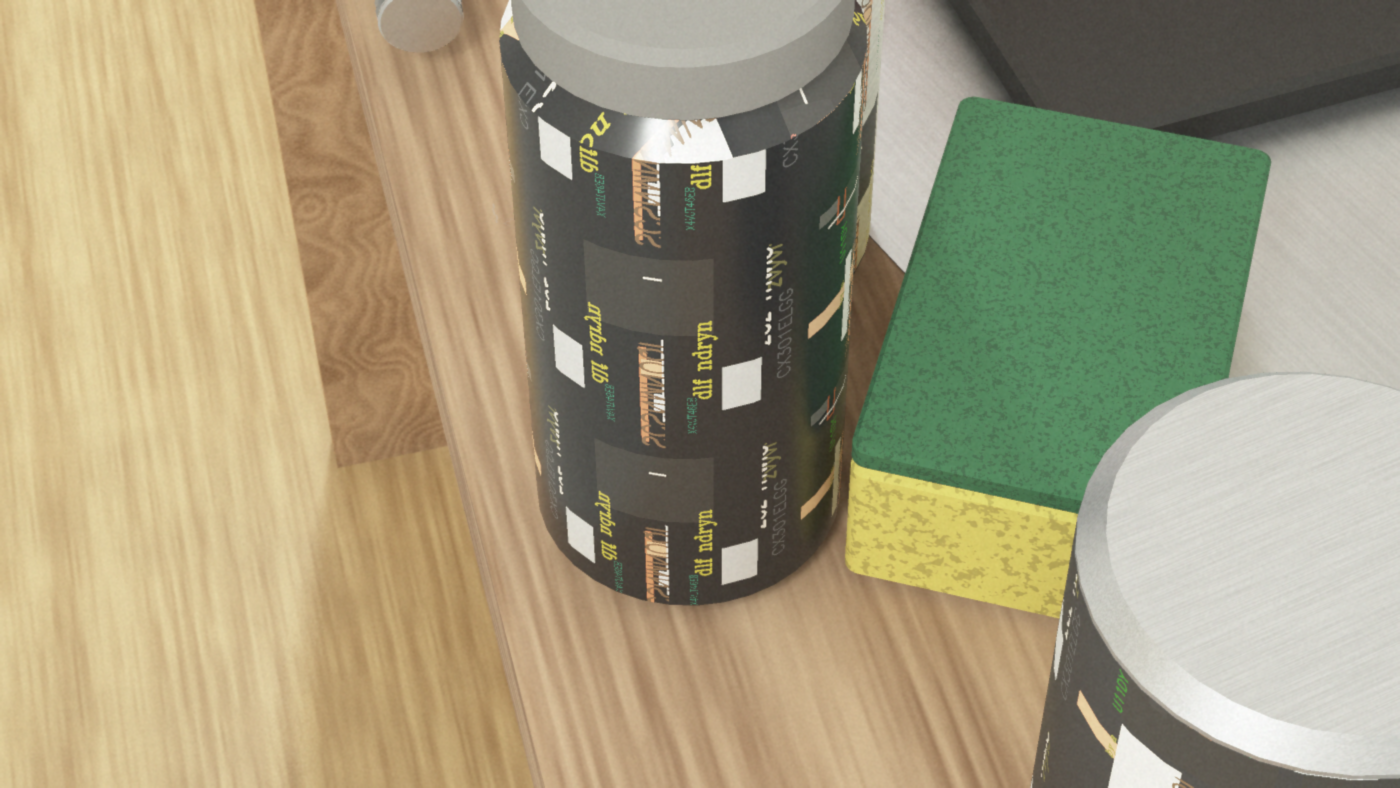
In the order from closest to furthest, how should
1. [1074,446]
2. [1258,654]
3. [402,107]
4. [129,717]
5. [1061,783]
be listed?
[1258,654] < [1061,783] < [1074,446] < [402,107] < [129,717]

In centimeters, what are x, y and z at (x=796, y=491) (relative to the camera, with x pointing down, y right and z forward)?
(1.8, 1.8, 48.4)

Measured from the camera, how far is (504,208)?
57.7 centimetres

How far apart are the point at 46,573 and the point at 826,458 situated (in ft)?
3.017

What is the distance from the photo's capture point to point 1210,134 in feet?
1.924

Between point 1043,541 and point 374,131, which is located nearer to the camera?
point 1043,541

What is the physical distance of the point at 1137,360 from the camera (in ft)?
1.618

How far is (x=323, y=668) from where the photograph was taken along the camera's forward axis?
1291 mm

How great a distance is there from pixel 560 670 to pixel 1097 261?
0.435 feet

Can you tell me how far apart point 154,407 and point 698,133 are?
1039mm

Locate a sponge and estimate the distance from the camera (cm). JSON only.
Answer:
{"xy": [1041, 339], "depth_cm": 49.7}

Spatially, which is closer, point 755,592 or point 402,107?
point 755,592

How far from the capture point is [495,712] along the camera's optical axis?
1.274 m

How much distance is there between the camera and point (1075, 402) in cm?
48.6

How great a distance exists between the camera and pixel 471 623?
130.9 cm

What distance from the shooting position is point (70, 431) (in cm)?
139.2

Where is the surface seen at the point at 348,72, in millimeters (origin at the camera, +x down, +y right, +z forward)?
(-146, -159, 1172)

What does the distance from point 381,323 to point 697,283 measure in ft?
2.906
